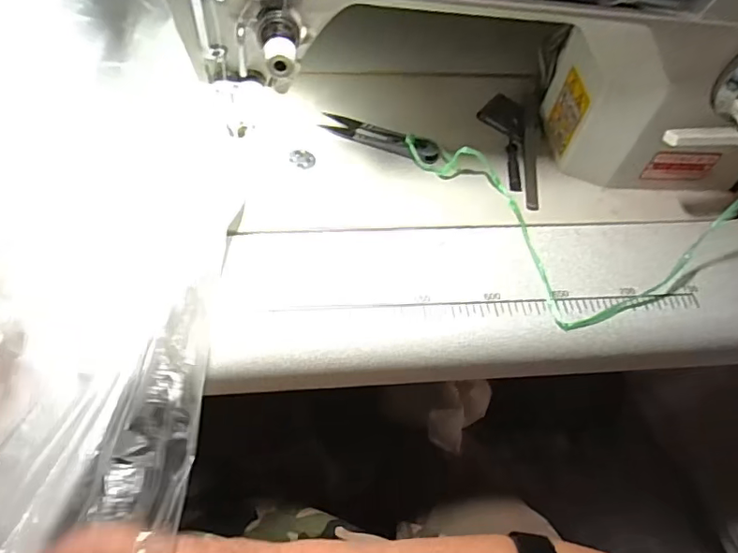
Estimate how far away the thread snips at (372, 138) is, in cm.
44.7
